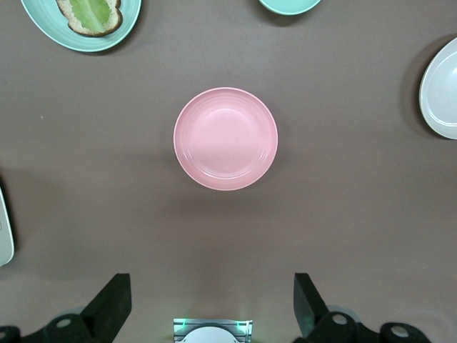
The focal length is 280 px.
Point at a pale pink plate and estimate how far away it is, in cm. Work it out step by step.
Position in the image: (225, 138)
Edges: (173, 139), (277, 139)
Span in the image = 277 - 173 = 104 px
True span ≈ 19.8 cm
Distance from the camera = focal length * true span / span in the image = 280 * 19.8 / 104 = 53.3 cm
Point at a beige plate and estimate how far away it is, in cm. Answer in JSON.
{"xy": [442, 89], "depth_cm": 51.8}
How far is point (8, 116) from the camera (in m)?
0.527
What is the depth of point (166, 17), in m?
0.487
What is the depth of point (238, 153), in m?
0.556
